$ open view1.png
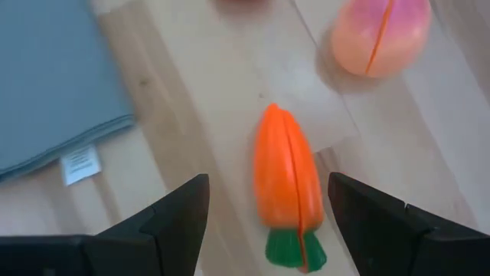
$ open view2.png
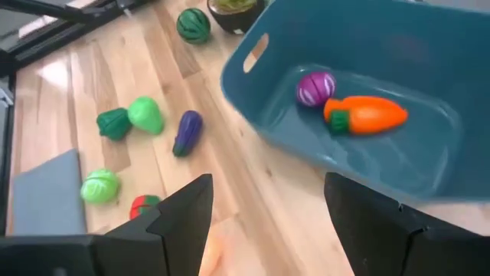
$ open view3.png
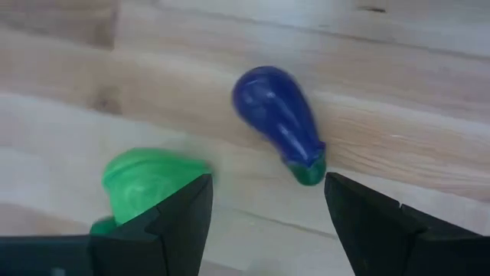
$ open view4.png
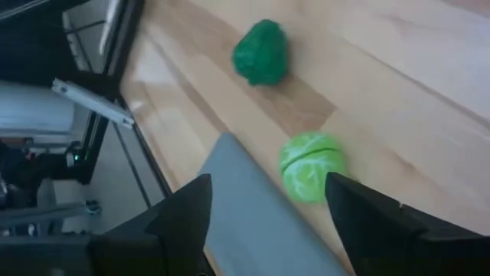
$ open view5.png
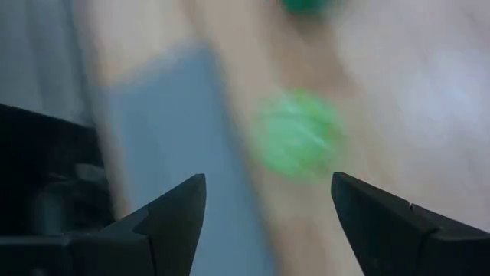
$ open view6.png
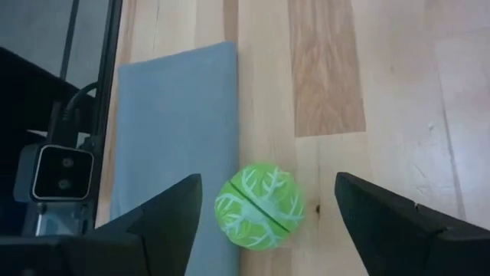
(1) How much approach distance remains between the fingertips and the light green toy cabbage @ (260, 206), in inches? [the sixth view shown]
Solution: approx. 0.7 inches
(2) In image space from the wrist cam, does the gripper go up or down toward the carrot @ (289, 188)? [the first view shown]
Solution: down
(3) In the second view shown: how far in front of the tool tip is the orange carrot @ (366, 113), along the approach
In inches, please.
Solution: approx. 8.0 inches
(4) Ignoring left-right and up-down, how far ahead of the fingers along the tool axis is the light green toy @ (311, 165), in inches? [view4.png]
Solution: approx. 2.1 inches
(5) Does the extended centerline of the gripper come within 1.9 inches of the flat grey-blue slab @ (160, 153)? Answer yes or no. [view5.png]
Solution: no
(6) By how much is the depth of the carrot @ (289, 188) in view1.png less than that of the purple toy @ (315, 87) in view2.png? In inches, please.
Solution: 8.1 inches
